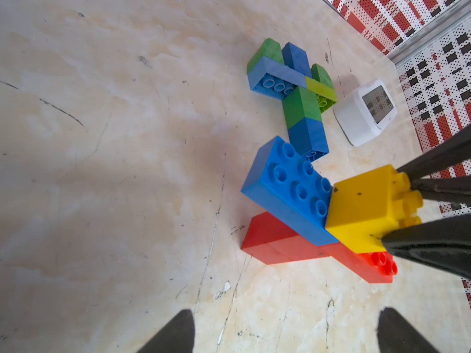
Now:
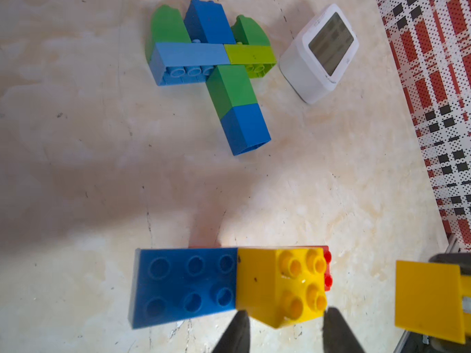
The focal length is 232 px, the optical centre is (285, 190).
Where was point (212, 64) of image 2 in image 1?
[295, 83]
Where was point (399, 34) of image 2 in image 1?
[422, 124]
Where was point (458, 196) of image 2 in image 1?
out of view
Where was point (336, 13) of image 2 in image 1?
[381, 86]
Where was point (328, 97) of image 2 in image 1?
[369, 146]
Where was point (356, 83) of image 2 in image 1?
[389, 146]
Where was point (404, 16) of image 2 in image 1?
[427, 111]
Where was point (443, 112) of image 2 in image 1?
hidden
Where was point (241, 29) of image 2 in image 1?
[316, 72]
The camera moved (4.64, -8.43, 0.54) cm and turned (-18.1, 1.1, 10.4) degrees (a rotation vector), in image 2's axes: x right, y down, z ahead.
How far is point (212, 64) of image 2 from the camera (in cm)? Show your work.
In image 1: (295, 83)
Lens distortion: small, but non-square pixels can throw off triangulation
Estimated depth ≈ 21.6 cm
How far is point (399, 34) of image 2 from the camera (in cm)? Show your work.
In image 1: (422, 124)
Lens distortion: small, but non-square pixels can throw off triangulation
Estimated depth ≈ 58.0 cm
